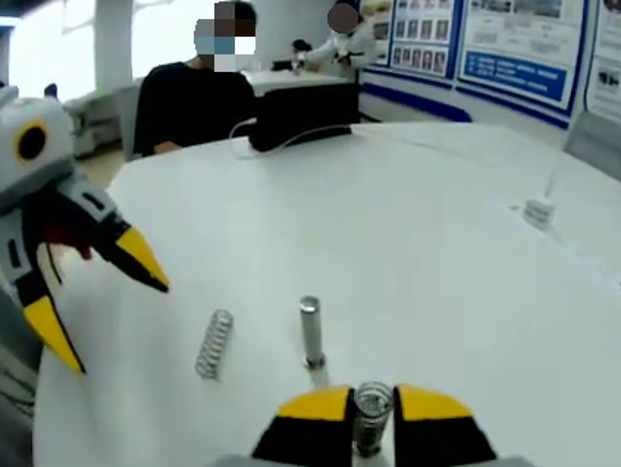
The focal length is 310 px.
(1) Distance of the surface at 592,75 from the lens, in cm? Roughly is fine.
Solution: Estimated at 114 cm.
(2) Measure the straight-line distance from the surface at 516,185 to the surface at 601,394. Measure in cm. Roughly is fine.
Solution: 40 cm
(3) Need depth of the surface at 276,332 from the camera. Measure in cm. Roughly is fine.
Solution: 22 cm, roughly.
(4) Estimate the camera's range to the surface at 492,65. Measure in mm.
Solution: The depth is 1944 mm.
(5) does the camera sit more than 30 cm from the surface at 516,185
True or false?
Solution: True
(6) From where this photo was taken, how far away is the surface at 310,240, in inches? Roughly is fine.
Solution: About 13 in.
